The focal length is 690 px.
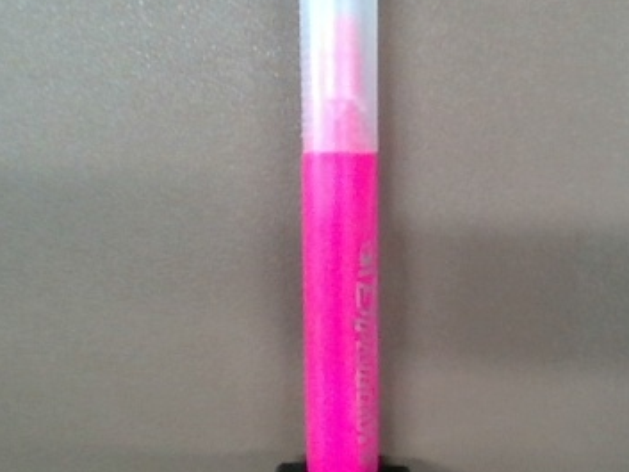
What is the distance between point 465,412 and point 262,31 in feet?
0.32

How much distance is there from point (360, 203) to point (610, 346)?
0.215ft

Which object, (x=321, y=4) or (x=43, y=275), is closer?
(x=321, y=4)

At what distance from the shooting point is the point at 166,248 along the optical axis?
0.531 feet

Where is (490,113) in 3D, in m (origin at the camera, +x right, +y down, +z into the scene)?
(0.038, -0.026, 0.145)

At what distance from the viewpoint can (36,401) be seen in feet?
0.57

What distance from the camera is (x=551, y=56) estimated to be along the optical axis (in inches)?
5.57

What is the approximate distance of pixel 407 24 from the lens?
146 mm

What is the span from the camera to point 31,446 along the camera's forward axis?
17.5 cm

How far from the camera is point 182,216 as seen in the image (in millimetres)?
160

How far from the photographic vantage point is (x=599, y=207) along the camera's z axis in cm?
14.4

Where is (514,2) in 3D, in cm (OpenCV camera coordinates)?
(4.2, -4.9, 14.1)

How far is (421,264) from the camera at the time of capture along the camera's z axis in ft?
0.50

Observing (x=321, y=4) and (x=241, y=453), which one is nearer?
(x=321, y=4)

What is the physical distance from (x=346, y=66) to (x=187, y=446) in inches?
3.81

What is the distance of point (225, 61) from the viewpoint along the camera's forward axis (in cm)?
15.4

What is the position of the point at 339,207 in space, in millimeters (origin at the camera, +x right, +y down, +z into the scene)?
(5, -6, 137)

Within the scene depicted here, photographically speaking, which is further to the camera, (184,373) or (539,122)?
(184,373)

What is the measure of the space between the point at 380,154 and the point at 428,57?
23 mm

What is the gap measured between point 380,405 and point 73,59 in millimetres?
103
